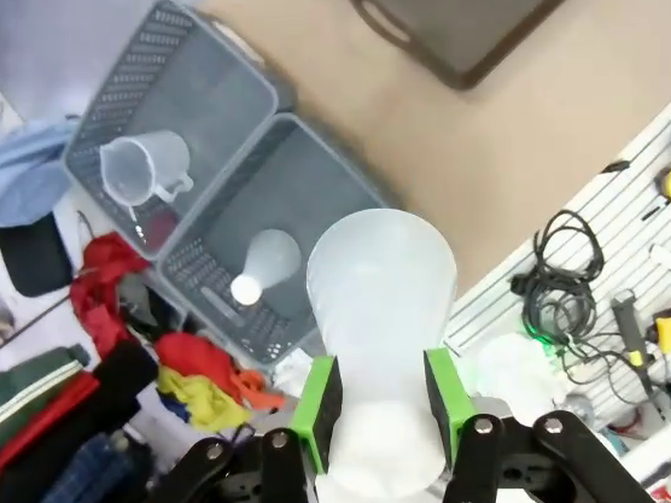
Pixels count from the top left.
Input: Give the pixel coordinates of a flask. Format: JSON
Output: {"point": [380, 310]}
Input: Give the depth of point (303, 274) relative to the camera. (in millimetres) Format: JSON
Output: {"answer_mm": 687}
